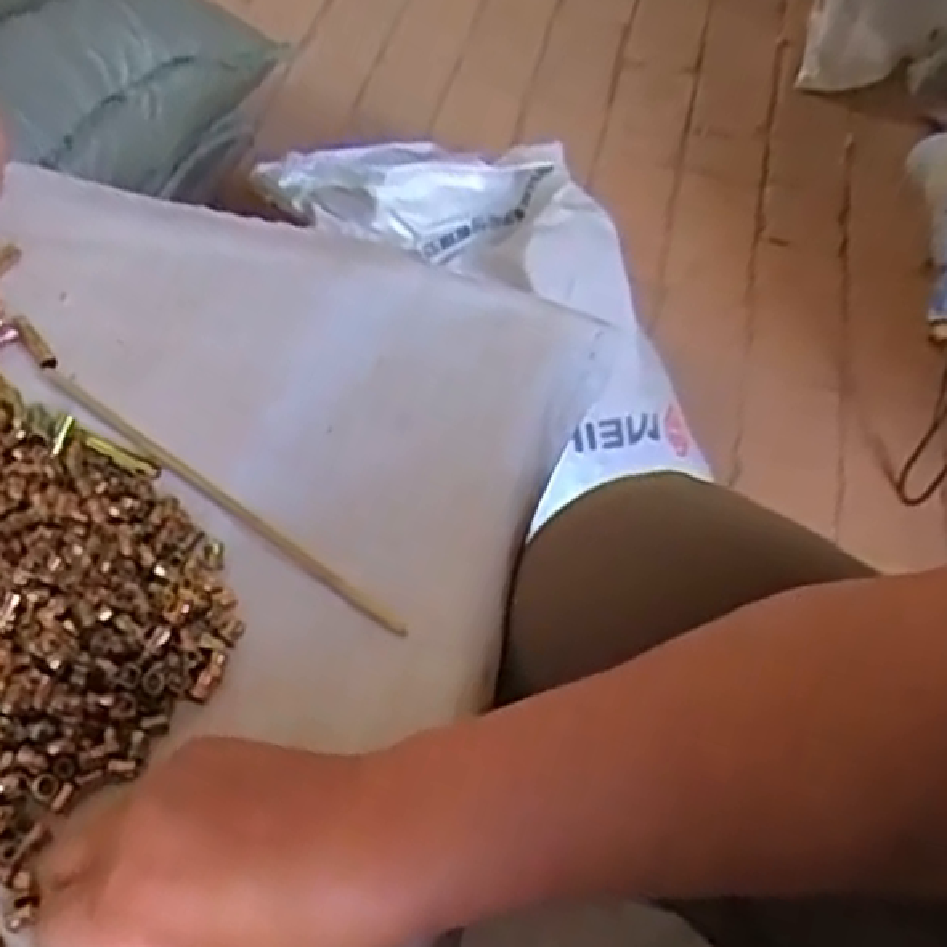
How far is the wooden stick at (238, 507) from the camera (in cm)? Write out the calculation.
Endpoints: (39, 368), (405, 635)
Physical size ≈ 20.8 cm
Size in the image = √((405 - 39)² + (635 - 368)²) = 453 px
Focal length ≈ 1130 px
Distance = focal length × physical size / size in the image = 1130 × 20.8 / 453 = 51.9 cm
